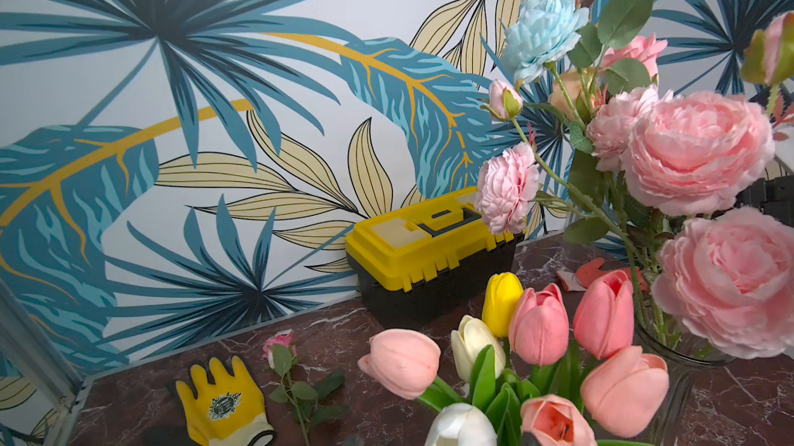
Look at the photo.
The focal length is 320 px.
Suppose the camera were aimed squarely at the pink carnation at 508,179. Which way, left or right, should it pan to center the hot-pink rose at 740,265? Return JSON. -> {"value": "right"}
Coming at the hot-pink rose at 740,265 from the side opposite the pink carnation: is that the right or left in the camera image? Return JSON. -> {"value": "right"}
Under the rule 'ignore the hot-pink rose at 740,265 unless it is the nearer of it and the pink carnation to the lens', is the hot-pink rose at 740,265 ignored? Return JSON. -> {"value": "no"}
Would the hot-pink rose at 740,265 need a longer hook than the pink carnation to pull it in to the camera? Return JSON. -> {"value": "no"}
